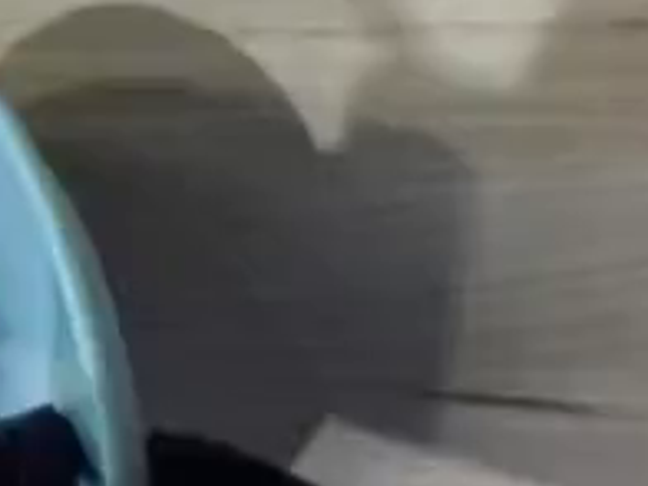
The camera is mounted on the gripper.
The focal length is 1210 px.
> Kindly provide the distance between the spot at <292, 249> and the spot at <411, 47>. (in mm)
about 44 millimeters
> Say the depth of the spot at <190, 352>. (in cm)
about 24.4 centimeters
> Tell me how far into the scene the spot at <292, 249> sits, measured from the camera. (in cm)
about 22.6 centimeters
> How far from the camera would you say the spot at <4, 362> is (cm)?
about 22.6 centimeters
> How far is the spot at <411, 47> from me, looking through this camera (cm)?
about 20.3 centimeters
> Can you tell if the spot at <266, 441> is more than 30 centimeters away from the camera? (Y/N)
N
